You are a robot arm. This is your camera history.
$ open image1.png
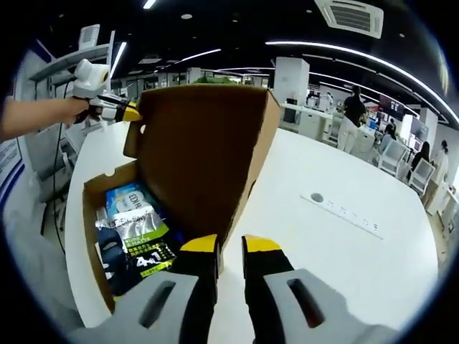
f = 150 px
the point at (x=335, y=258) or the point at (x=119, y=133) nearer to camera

the point at (x=335, y=258)

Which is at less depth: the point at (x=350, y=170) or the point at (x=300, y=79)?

That would be the point at (x=350, y=170).

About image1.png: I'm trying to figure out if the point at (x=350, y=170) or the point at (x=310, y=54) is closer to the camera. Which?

The point at (x=350, y=170) is closer.

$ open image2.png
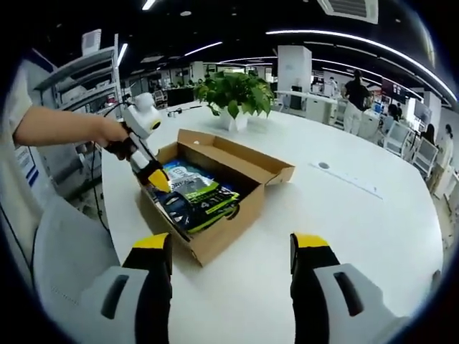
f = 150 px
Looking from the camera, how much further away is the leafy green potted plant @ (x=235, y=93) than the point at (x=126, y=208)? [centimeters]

by 26.3cm

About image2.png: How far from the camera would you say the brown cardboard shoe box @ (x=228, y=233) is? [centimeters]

Approximately 21.9cm.

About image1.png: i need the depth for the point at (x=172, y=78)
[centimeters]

About 541.4cm from the camera.

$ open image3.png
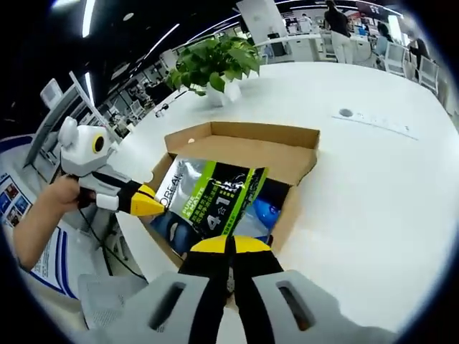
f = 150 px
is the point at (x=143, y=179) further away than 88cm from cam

nope

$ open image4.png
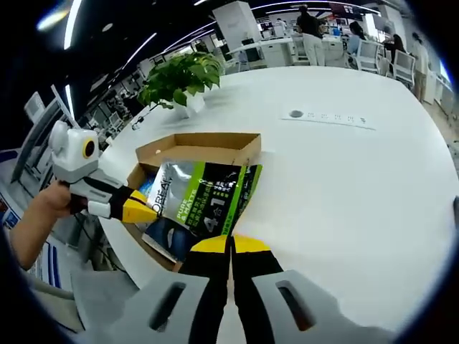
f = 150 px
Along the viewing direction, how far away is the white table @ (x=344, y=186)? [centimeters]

Close to 22.2cm.

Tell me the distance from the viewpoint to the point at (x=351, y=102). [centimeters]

The depth is 34.5cm.

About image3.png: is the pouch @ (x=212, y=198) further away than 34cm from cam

nope

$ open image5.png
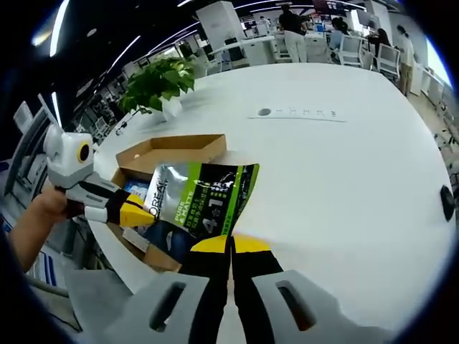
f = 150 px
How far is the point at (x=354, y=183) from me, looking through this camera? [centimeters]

The depth is 21.5cm.

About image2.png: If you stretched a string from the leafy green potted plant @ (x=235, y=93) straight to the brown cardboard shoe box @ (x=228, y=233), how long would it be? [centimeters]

Close to 55.4cm.

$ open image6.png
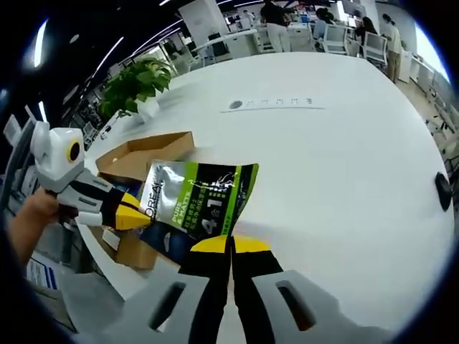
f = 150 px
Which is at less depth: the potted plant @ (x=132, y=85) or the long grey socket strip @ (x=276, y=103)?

It looks like the long grey socket strip is nearer.

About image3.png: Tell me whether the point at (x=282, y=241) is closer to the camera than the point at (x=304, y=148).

yep

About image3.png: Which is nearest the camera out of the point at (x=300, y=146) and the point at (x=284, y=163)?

Closer: the point at (x=284, y=163)

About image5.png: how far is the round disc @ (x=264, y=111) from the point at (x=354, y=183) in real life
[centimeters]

That's roughly 32.2cm.

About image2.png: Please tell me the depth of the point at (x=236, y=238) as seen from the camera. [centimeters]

Close to 25.3cm.

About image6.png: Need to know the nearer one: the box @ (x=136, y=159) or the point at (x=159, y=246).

It looks like the point at (x=159, y=246) is nearer.

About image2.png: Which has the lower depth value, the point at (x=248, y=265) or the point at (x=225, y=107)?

Should be the point at (x=248, y=265).

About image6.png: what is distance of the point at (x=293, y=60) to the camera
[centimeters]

Roughly 53.1cm.

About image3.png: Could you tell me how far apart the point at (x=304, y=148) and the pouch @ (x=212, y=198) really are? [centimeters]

About 21.6cm apart.

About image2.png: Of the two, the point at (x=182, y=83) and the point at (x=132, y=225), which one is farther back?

It's the point at (x=182, y=83).

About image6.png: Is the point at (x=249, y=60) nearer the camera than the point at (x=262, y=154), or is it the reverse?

Should be the point at (x=262, y=154).

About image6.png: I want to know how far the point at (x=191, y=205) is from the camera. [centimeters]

That's 15.3cm.

